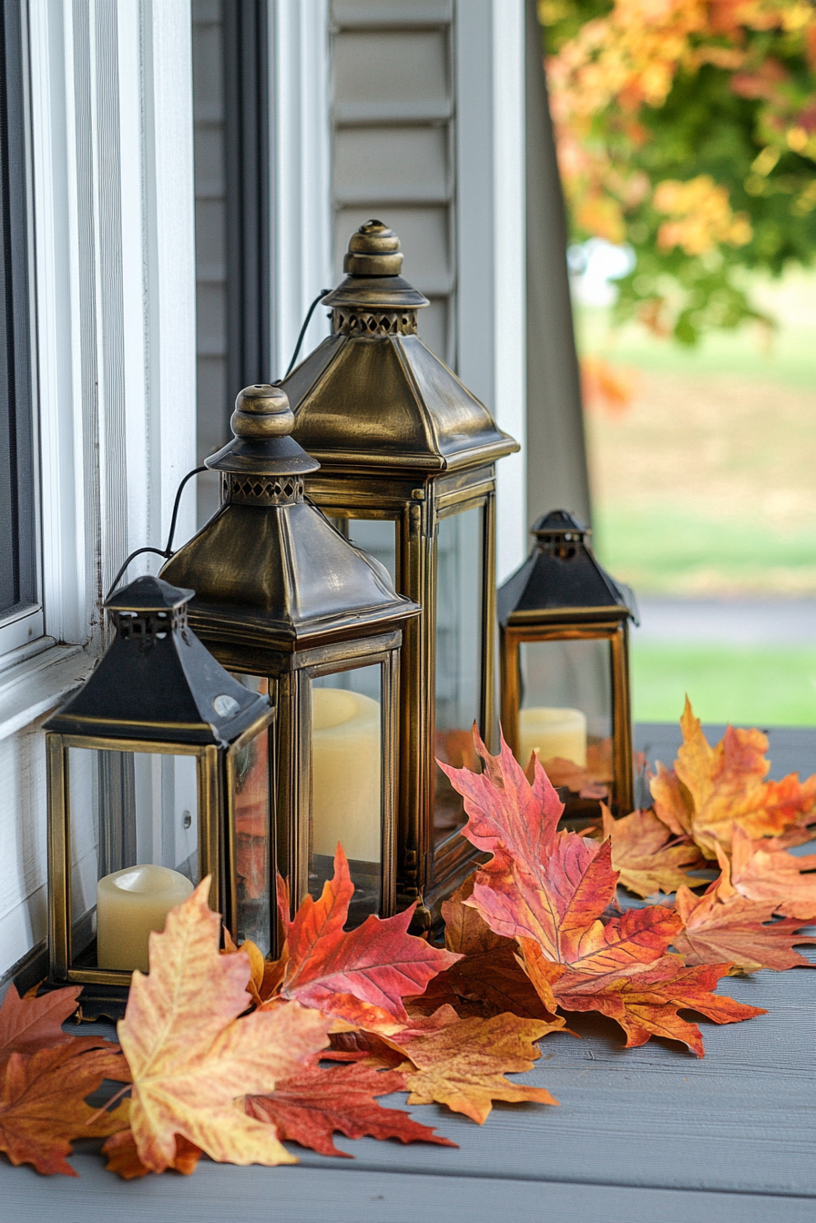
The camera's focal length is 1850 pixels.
how far the lantern glass panel at column 458, row 656 from the brass lantern at column 415, row 530
Use mm. Roughly is fine. approx. 136 millimeters
Depth estimate for the brass lantern at column 415, row 530, please. Use mm. Roughly is fine. approx. 1084 millimeters
How long is the brass lantern at column 415, row 530 in reality in mm? Roughly is fine. approx. 418 millimeters
What is the distance between the camera and the white pillar candle at column 346, row 773 in mm? Roughly is fine. approx. 1048 millimeters
